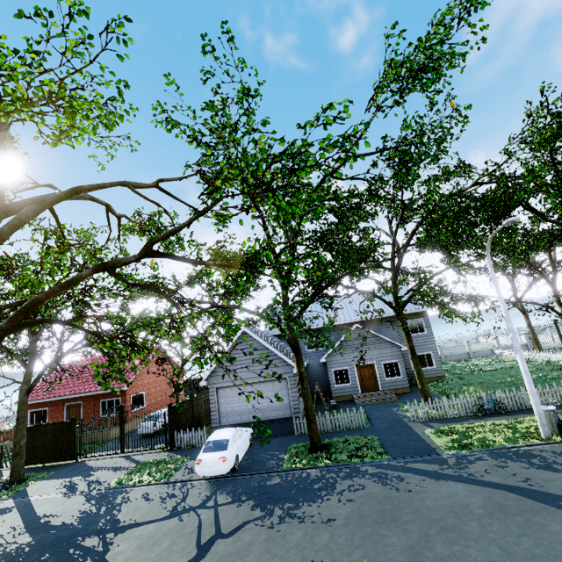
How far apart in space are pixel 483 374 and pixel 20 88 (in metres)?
31.8

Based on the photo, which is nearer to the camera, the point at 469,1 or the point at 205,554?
the point at 469,1

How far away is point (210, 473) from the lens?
12.1 m

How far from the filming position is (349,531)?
7.72 metres

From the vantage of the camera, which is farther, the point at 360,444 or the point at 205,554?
the point at 360,444

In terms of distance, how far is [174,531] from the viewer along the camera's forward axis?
29.4 ft

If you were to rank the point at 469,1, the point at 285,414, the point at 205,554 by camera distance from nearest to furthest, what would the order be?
the point at 469,1, the point at 205,554, the point at 285,414

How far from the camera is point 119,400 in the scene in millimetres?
23953

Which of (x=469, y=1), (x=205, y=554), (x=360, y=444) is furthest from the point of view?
(x=360, y=444)

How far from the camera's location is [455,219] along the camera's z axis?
13953 mm

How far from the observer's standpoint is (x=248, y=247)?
6.20 m

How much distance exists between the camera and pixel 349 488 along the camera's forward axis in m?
9.91

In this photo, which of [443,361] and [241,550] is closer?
[241,550]

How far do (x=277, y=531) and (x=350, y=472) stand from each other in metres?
4.05

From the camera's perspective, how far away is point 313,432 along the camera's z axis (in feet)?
44.2

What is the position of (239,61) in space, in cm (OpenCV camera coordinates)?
(-120, -634, 809)

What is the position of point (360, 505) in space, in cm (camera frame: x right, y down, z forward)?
(250, 705, 884)

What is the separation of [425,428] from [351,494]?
674cm

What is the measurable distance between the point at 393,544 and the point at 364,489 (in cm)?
277

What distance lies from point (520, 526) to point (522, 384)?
629 inches

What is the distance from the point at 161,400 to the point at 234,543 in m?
23.8

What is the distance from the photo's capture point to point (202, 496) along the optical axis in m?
11.0

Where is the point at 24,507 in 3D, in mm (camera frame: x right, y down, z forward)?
(-11490, 10115, 12570)
